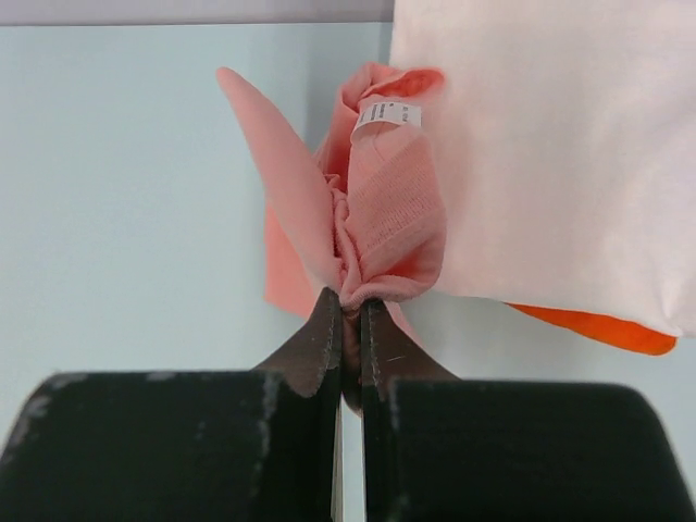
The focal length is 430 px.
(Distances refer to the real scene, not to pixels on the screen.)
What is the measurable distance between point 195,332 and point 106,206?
0.491 feet

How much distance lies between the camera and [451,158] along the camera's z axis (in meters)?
0.29

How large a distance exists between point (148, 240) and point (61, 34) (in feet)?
0.73

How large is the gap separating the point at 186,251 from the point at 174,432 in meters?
0.38

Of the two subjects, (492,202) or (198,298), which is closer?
(492,202)

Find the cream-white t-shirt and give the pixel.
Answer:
(544, 152)

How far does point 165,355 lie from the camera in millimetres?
392

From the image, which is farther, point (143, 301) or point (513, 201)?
point (143, 301)

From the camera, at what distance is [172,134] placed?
397mm

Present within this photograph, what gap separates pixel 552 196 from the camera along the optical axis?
268 millimetres

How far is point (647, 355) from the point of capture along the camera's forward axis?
347mm

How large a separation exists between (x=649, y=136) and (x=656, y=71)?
3.7cm

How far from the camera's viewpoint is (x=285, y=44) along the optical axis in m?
0.39

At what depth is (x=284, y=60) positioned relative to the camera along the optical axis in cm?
38.7

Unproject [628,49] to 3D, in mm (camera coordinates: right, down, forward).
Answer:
(163, -127, 249)

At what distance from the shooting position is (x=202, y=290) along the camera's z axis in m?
0.39

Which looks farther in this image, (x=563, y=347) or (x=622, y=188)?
(x=563, y=347)

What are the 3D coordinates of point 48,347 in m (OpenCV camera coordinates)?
(-0.294, 0.081, 0.406)
